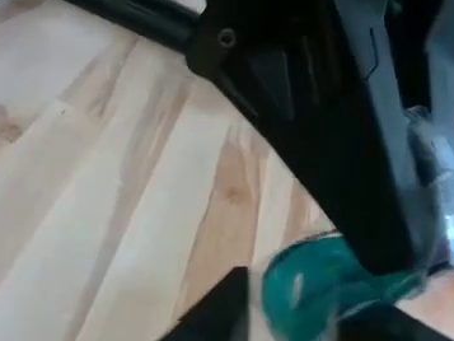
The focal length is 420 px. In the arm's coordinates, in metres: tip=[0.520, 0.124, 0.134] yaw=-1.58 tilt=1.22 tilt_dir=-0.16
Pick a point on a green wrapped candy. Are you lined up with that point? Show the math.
Green wrapped candy: at (312, 295)
Where the gripper would land if lowered straight down: (296, 292)
Offset right in the picture ~ -0.002 m
Offset up in the picture ~ -0.010 m
Picture right, in the arm's axes = (cos(yaw), sin(yaw)) = (cos(-1.58), sin(-1.58)) = (-0.009, -1.000)
Picture up, in the arm's axes = (-sin(yaw), cos(yaw)) = (1.000, -0.009)
Move = offset right * picture right + offset up * picture up = -0.002 * (-0.009, -1.000) + (-0.010) * (1.000, -0.009) = (-0.010, 0.002) m
Target = tip + move = (0.520, 0.124) + (-0.010, 0.002) = (0.510, 0.126) m
Length of the move = sqrt((-0.010)**2 + 0.002**2) = 0.010 m
Lined up (within 0.02 m)? 0.010 < 0.02, so yes
